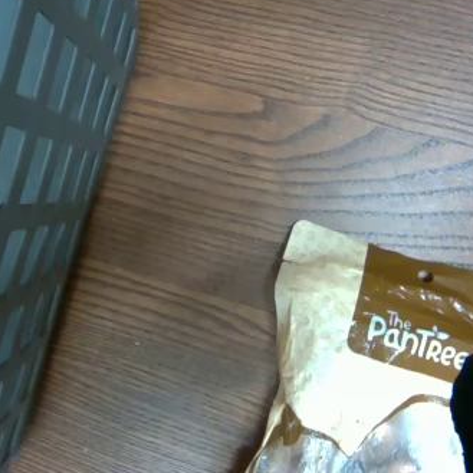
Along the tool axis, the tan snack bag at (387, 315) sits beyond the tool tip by 12.7 cm.
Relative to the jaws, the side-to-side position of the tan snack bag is 9.6 cm to the right.
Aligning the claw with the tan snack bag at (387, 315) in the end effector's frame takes 9.6 cm to the right and 8.3 cm down.
